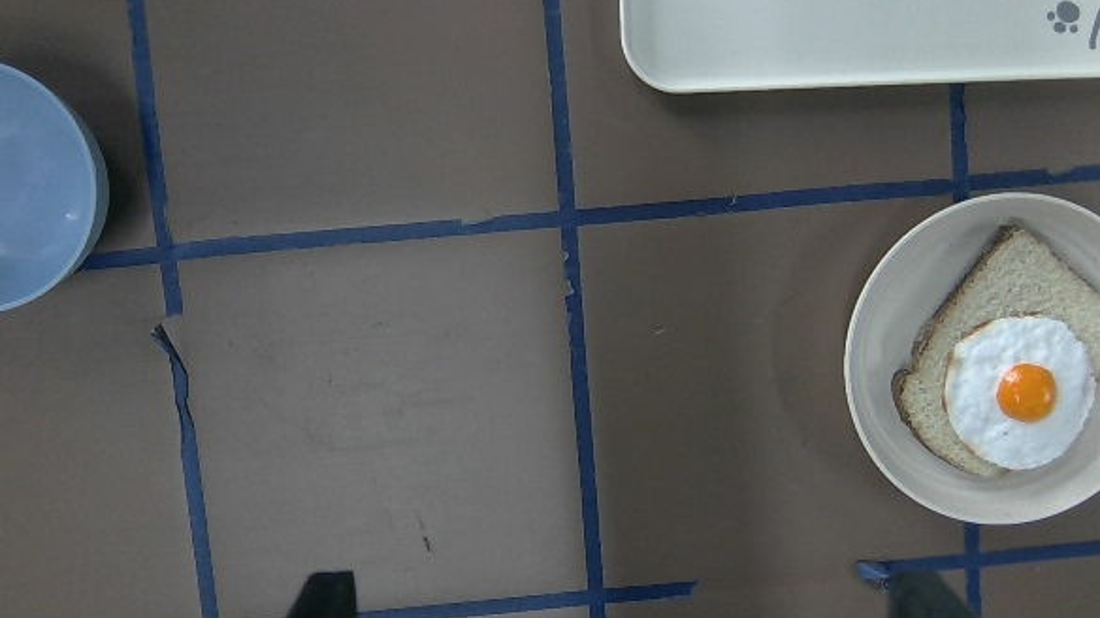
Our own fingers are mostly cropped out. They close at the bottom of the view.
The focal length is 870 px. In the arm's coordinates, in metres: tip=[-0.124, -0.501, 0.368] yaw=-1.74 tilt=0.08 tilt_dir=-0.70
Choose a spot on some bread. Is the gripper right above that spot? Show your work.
Bread: at (1018, 277)
Going straight down, the gripper lands at: (550, 346)
Error right in the image ≈ 0.276 m
Error up in the image ≈ 0.035 m
Image right, in the arm's axes = (cos(yaw), sin(yaw)) = (cos(-1.74), sin(-1.74)) = (-0.168, -0.986)
Image up, in the arm's axes = (-sin(yaw), cos(yaw)) = (0.986, -0.168)
Move = error right * image right + error up * image up = 0.276 * (-0.168, -0.986) + 0.035 * (0.986, -0.168) = (-0.012, -0.278) m
New position = tip + move = (-0.124, -0.501) + (-0.012, -0.278) = (-0.136, -0.779) m
Length of the move = sqrt((-0.012)^2 + (-0.278)^2) = 0.278 m
Lined up (within 0.02 m)? 0.278 >= 0.02, so no
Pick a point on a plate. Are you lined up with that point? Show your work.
Plate: at (908, 285)
Going straight down, the gripper lands at: (550, 346)
Error right in the image ≈ 0.217 m
Error up in the image ≈ 0.032 m
Image right, in the arm's axes = (cos(yaw), sin(yaw)) = (cos(-1.74), sin(-1.74)) = (-0.168, -0.986)
Image up, in the arm's axes = (-sin(yaw), cos(yaw)) = (0.986, -0.168)
Move = error right * image right + error up * image up = 0.217 * (-0.168, -0.986) + 0.032 * (0.986, -0.168) = (-0.005, -0.219) m
New position = tip + move = (-0.124, -0.501) + (-0.005, -0.219) = (-0.129, -0.720) m
Length of the move = sqrt((-0.005)^2 + (-0.219)^2) = 0.219 m
Lined up (within 0.02 m)? 0.219 >= 0.02, so no
